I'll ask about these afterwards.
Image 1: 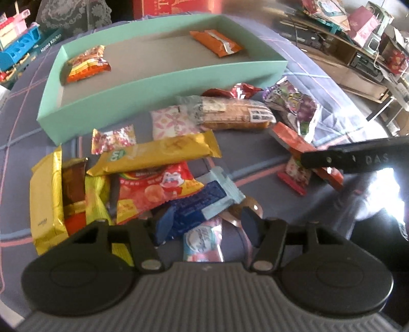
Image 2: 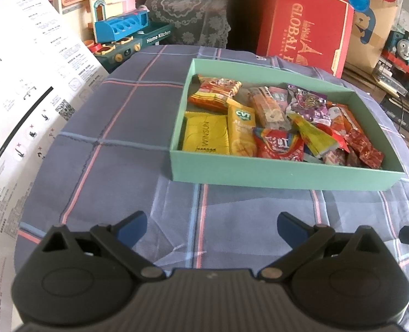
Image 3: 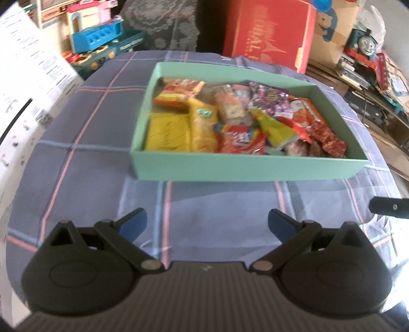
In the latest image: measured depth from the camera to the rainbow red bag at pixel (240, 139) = 282 mm
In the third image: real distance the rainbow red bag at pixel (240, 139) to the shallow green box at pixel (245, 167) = 64 mm
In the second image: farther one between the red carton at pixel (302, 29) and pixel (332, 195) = The red carton at pixel (302, 29)
